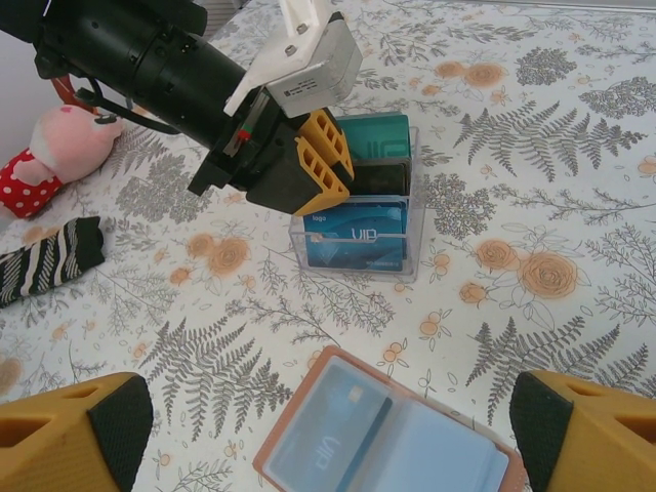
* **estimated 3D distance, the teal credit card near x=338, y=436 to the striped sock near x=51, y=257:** 41.5 centimeters
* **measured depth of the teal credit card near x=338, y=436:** 28.3 centimeters
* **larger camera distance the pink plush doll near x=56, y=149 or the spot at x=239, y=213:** the pink plush doll near x=56, y=149
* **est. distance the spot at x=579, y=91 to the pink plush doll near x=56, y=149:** 60.7 centimeters
